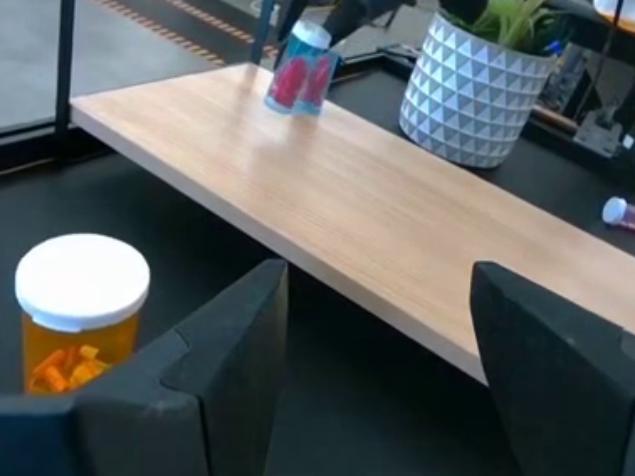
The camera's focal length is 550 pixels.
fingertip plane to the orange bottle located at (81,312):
5.8 cm
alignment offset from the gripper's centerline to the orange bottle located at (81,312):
left: 9.3 cm and down: 4.4 cm
